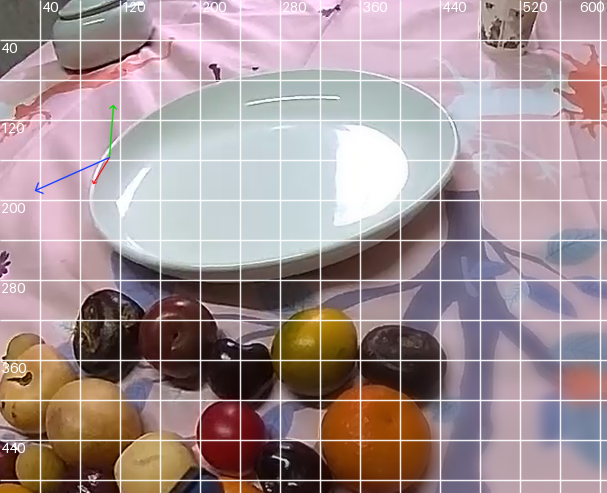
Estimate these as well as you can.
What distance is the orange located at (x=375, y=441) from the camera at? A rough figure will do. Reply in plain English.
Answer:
21 centimetres from the camera.
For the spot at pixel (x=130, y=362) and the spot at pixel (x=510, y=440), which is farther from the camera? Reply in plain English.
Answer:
The spot at pixel (x=130, y=362).
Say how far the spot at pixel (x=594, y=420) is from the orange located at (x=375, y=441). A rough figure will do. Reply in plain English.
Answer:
It's about 10 centimetres.
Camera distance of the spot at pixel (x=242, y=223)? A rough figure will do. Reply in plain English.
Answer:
37 centimetres, roughly.
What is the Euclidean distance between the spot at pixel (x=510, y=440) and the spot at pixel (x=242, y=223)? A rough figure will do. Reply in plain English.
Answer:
About 22 centimetres.
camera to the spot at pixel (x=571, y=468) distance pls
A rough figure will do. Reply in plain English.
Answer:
21 centimetres or so.
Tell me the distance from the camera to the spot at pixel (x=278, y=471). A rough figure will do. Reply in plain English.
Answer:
Roughly 21 centimetres.
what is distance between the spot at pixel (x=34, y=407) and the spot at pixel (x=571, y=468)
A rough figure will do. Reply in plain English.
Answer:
It's about 25 centimetres.
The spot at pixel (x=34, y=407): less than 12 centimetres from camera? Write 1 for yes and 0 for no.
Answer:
0
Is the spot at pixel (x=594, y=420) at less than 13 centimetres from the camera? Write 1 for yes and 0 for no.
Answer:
0
